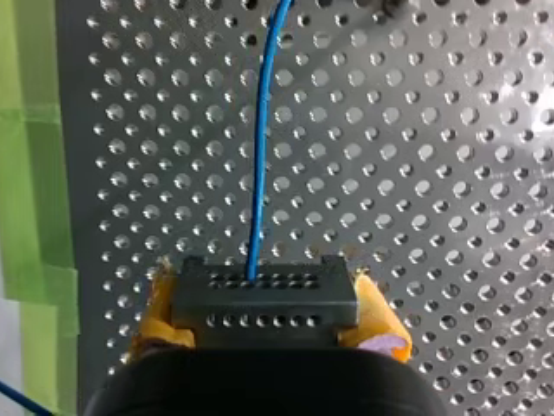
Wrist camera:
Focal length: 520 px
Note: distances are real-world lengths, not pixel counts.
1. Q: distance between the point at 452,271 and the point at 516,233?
1.6 in
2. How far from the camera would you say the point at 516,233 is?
11.8 in
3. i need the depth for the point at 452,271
12.1 in
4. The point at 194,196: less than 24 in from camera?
yes
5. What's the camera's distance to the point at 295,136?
11.8 in
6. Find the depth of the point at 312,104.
11.6 in
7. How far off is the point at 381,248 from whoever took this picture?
12.2 in
